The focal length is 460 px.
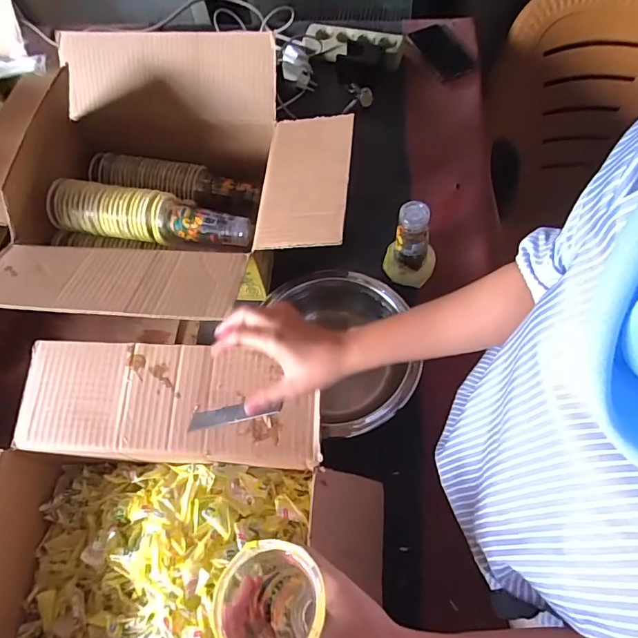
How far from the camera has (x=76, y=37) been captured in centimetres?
67.1

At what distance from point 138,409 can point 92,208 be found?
317 millimetres

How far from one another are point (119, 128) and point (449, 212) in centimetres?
53.4

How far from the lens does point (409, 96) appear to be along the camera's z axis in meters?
0.877

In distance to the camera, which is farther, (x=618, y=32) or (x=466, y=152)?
(x=618, y=32)

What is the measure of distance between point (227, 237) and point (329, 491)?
0.356 metres

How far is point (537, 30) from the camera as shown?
1013 mm

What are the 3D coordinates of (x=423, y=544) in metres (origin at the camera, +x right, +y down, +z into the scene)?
(0.125, 0.270, 0.549)

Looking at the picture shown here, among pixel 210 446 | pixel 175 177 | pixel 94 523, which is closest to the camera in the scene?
pixel 210 446

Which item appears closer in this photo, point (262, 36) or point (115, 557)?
point (115, 557)

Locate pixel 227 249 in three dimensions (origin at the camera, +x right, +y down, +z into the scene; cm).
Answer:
(-13.5, -10.2, 67.5)

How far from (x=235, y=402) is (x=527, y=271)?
315 mm

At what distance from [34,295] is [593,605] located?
587mm

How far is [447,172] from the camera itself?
0.774 metres

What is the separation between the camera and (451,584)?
1.718 feet

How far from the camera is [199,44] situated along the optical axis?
2.180 feet

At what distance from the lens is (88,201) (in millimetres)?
639

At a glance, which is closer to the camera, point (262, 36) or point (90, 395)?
point (90, 395)

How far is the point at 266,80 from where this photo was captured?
0.666 metres

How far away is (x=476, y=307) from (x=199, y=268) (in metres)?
0.332

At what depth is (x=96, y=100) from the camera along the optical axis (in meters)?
0.706

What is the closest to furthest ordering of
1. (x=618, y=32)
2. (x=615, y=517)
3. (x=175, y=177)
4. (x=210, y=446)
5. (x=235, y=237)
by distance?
(x=615, y=517) < (x=210, y=446) < (x=235, y=237) < (x=175, y=177) < (x=618, y=32)

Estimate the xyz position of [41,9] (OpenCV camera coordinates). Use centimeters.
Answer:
(-68.4, -76.2, 113.0)
